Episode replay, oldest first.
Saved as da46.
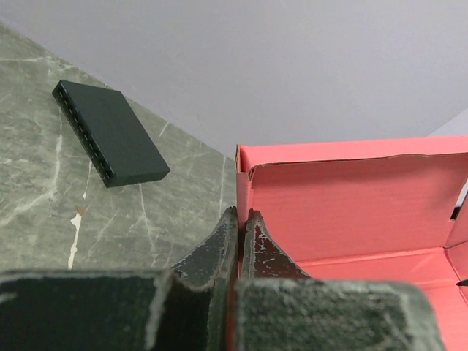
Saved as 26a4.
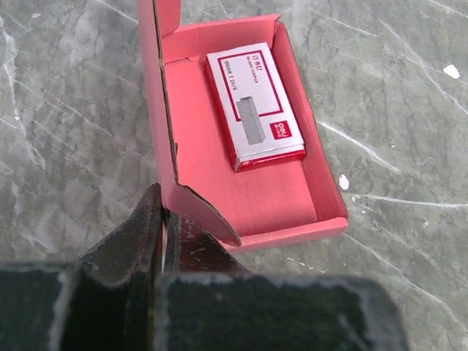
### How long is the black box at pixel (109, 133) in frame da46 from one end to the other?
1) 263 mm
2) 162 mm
2

